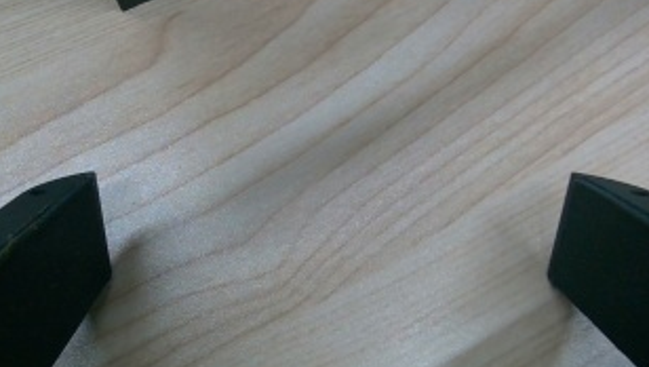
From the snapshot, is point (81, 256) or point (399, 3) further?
point (399, 3)

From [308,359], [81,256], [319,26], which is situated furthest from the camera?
[319,26]

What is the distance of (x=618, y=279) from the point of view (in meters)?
0.09

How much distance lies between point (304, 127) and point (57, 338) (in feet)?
0.30

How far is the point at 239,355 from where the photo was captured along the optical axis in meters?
0.12

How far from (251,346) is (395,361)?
3.8cm

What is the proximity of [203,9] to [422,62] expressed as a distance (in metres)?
0.08

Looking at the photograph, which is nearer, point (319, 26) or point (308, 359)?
point (308, 359)

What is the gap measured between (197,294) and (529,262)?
9.6 cm

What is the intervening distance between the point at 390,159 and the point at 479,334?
0.06 m

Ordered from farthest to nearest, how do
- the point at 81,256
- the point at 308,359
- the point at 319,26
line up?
the point at 319,26, the point at 308,359, the point at 81,256

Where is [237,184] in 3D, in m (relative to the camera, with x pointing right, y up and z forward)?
(-0.026, 0.000, 0.135)

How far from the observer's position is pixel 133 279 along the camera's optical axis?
0.12 meters

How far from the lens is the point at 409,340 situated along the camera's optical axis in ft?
0.41

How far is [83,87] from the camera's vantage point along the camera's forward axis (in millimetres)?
144

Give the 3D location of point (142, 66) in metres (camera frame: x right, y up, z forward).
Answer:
(-0.061, 0.039, 0.149)

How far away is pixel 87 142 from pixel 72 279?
2.87 inches

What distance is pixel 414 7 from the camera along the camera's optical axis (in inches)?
6.74

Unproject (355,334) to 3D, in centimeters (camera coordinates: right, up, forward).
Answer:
(0.8, -4.1, 12.3)

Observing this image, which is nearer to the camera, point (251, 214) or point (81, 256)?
point (81, 256)

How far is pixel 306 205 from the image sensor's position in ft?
0.45

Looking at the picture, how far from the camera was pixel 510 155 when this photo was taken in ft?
0.49

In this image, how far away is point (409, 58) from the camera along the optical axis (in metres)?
0.16
